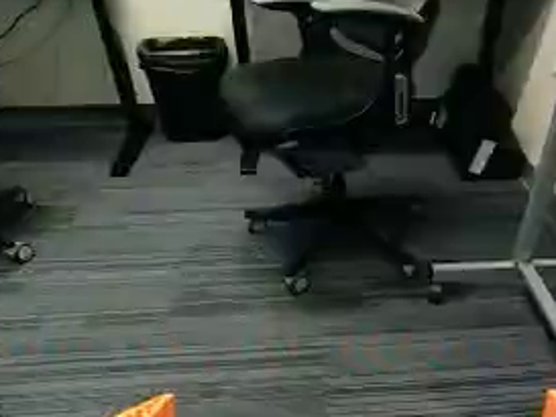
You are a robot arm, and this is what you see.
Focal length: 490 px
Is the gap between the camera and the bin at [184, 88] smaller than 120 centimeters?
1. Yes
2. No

2.

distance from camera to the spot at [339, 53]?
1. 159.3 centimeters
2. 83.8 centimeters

1.

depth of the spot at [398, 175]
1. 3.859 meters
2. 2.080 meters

2.

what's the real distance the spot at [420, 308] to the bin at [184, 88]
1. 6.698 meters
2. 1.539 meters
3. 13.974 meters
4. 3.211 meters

2.

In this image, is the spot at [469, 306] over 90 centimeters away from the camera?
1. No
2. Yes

2.

